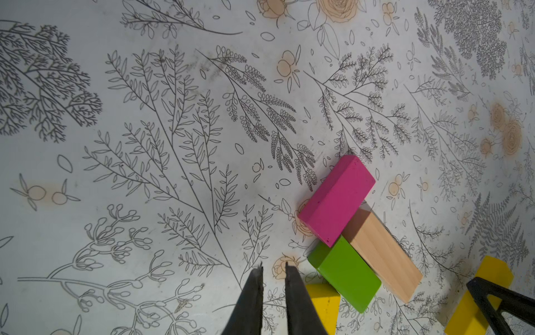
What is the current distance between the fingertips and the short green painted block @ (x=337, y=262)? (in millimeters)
70 millimeters
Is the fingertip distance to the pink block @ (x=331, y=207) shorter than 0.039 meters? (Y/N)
N
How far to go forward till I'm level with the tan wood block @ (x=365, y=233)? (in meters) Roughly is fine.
0.05 meters
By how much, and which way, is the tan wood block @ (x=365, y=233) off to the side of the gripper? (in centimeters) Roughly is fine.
7 centimeters right
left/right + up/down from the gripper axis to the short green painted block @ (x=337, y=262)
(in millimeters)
51 millimeters right and 34 millimeters down
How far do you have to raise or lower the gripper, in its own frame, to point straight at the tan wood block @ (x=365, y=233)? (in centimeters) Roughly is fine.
2 centimeters down
